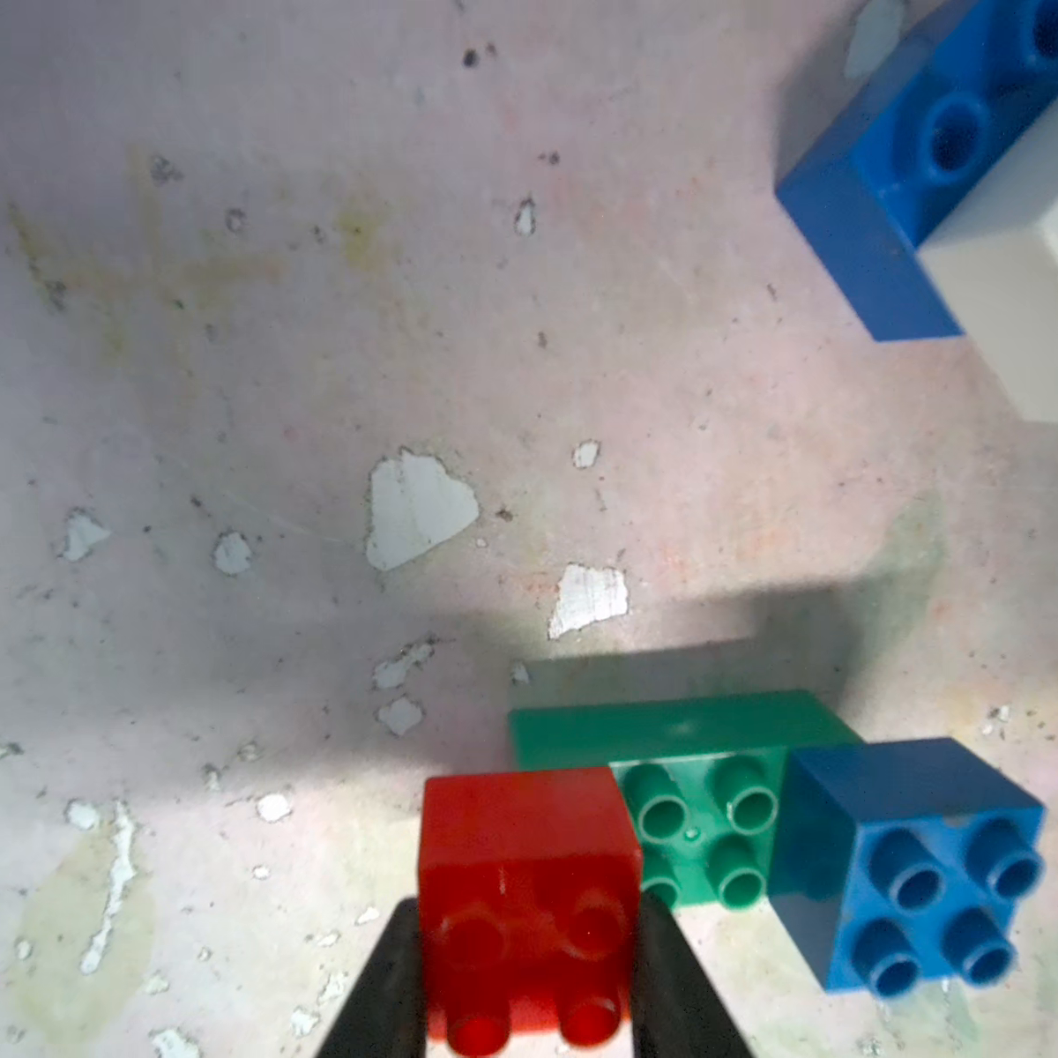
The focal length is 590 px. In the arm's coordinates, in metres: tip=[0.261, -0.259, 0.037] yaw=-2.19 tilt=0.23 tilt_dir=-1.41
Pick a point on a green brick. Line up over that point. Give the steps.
Green brick: pixel (698, 815)
Where the gripper would land: (529, 903)
Gap right in the picture ≈ 0.031 m
Gap up in the picture ≈ 0.007 m
Picture right, in the arm's axes = (cos(yaw), sin(yaw)) = (cos(-2.19), sin(-2.19)) = (-0.580, -0.814)
Picture up, in the arm's axes = (-sin(yaw), cos(yaw)) = (0.814, -0.580)
Move = gap right * picture right + gap up * picture up = 0.031 * (-0.580, -0.814) + 0.007 * (0.814, -0.580) = (-0.012, -0.029) m
Goal = tip + move = (0.261, -0.259) + (-0.012, -0.029) = (0.249, -0.288) m
Distance to move = sqrt((-0.012)^2 + (-0.029)^2) = 0.031 m
Lined up before the move (within 0.02 m)? 0.031 >= 0.02, so no
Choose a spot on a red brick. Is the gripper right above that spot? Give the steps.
Red brick: pixel (525, 844)
Where the gripper would land: (529, 903)
Gap right in the picture ≈ -0.002 m
Gap up in the picture ≈ 0.018 m
Picture right, in the arm's axes = (cos(yaw), sin(yaw)) = (cos(-2.19), sin(-2.19)) = (-0.580, -0.814)
Picture up, in the arm's axes = (-sin(yaw), cos(yaw)) = (0.814, -0.580)
Move = gap right * picture right + gap up * picture up = -0.002 * (-0.580, -0.814) + 0.018 * (0.814, -0.580) = (0.016, -0.009) m
Goal = tip + move = (0.261, -0.259) + (0.016, -0.009) = (0.277, -0.268) m
Distance to move = sqrt(0.016^2 + (-0.009)^2) = 0.018 m
Lined up (within 0.02 m)? 0.018 < 0.02, so yes
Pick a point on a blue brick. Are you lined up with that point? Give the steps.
Blue brick: pixel (910, 860)
Where the gripper would land: (529, 903)
Gap right in the picture ≈ 0.053 m
Gap up in the picture ≈ 0.013 m
Picture right, in the arm's axes = (cos(yaw), sin(yaw)) = (cos(-2.19), sin(-2.19)) = (-0.580, -0.814)
Picture up, in the arm's axes = (-sin(yaw), cos(yaw)) = (0.814, -0.580)
Move = gap right * picture right + gap up * picture up = 0.053 * (-0.580, -0.814) + 0.013 * (0.814, -0.580) = (-0.020, -0.051) m
Goal = tip + move = (0.261, -0.259) + (-0.020, -0.051) = (0.241, -0.310) m
Distance to move = sqrt((-0.020)^2 + (-0.051)^2) = 0.055 m
Lined up (within 0.02 m)? 0.055 >= 0.02, so no
